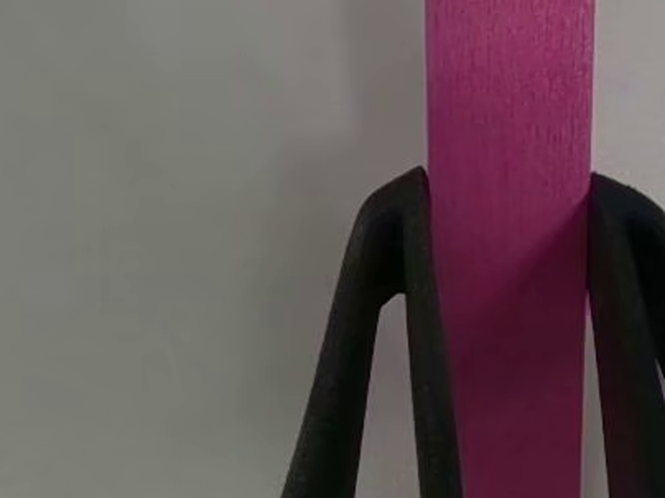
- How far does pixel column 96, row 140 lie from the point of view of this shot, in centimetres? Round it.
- 15 centimetres
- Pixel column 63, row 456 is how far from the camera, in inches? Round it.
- 6 inches
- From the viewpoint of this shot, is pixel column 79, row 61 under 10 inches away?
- Yes
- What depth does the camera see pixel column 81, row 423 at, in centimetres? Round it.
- 15 centimetres
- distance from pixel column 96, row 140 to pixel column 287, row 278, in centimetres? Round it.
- 3 centimetres
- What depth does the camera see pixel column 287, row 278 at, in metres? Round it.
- 0.15 metres
